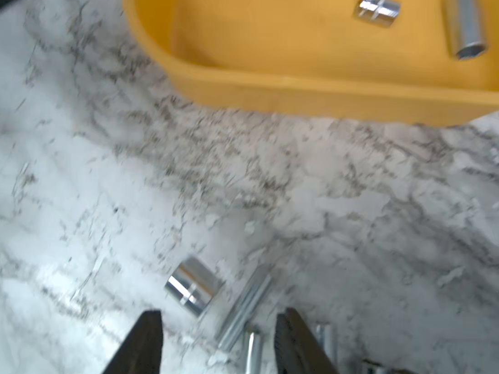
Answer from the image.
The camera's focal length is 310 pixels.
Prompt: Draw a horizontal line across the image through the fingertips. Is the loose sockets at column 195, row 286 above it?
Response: yes

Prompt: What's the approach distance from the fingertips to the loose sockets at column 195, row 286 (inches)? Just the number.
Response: 2.7

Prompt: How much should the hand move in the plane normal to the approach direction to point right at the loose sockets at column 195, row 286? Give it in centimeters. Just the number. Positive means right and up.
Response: [-1.5, -6.0]

